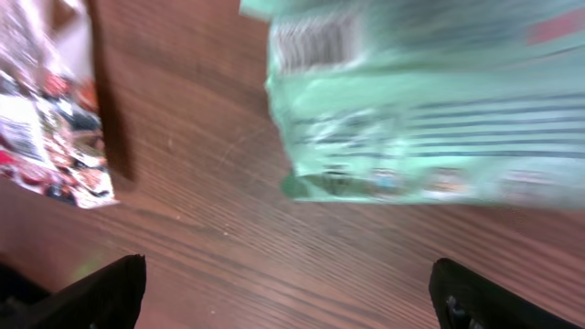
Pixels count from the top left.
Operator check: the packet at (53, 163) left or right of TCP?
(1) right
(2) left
(2)
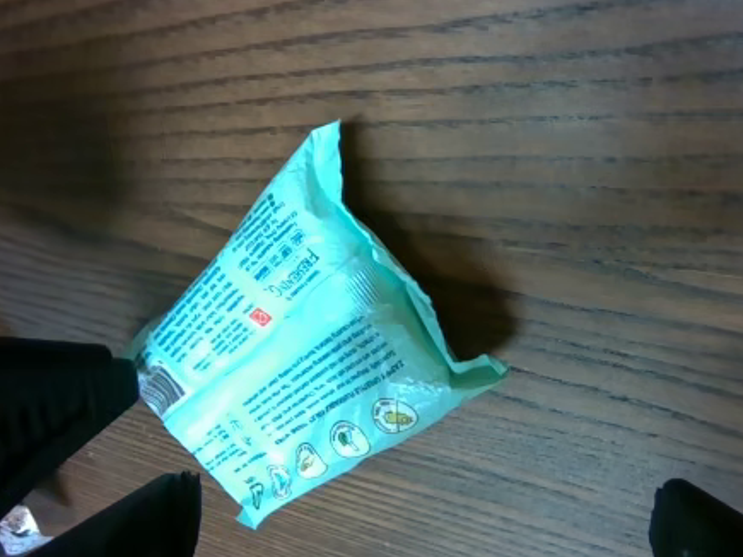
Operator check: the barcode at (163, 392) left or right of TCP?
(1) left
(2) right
(1)
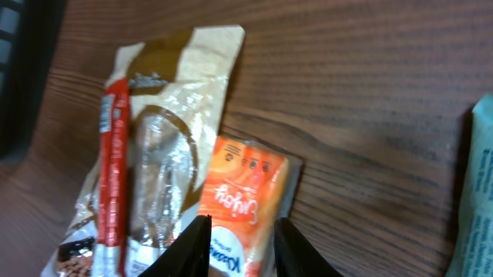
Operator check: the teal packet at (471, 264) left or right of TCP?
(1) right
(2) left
(1)
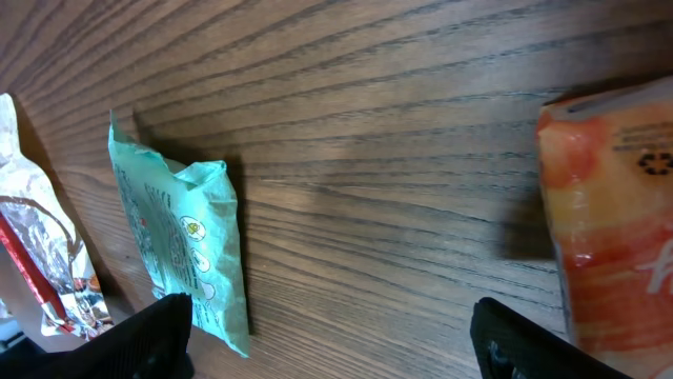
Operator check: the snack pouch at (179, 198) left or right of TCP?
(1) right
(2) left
(2)
